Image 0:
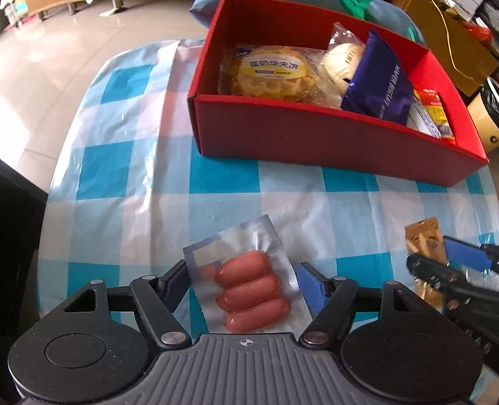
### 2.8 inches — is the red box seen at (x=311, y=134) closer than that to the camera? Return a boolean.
False

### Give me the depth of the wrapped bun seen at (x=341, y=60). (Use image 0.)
Approx. 7.0 inches

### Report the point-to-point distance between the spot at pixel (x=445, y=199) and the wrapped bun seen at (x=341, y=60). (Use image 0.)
Approx. 7.3 inches

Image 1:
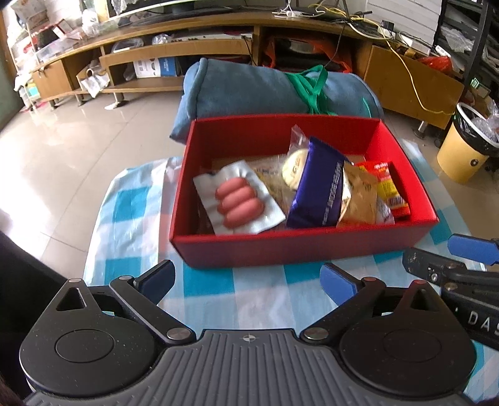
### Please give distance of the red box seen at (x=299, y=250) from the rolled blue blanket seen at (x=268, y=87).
Approx. 10.2 inches

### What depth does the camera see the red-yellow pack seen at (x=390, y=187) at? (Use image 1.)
Approx. 9.7 inches

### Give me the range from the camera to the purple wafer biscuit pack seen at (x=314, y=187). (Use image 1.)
Approx. 8.9 inches

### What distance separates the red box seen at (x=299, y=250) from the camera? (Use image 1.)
Approx. 8.6 inches

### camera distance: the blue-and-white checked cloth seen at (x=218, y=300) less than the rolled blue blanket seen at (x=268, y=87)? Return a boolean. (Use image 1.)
True

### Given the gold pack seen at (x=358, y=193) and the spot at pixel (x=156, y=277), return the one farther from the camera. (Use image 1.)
The gold pack seen at (x=358, y=193)

